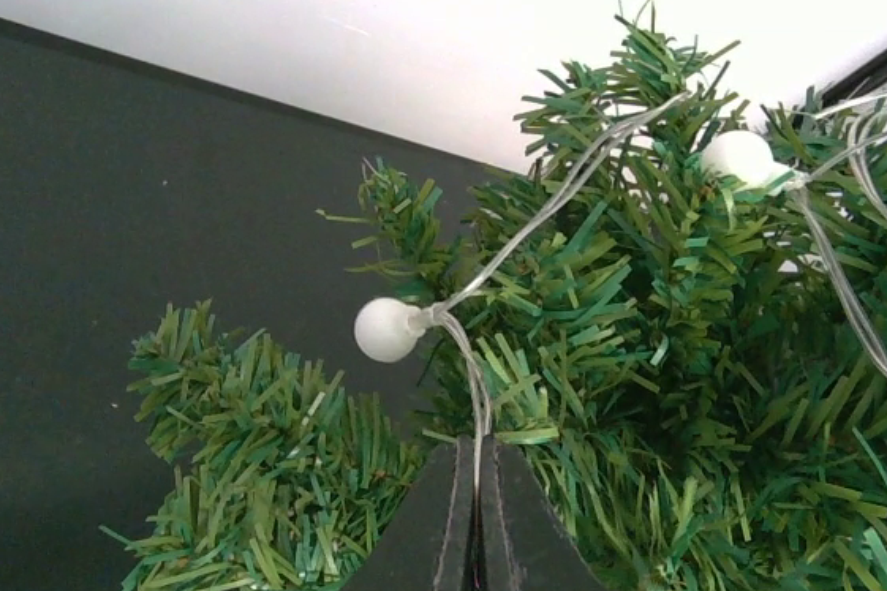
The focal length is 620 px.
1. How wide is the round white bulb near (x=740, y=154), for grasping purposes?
15 millimeters
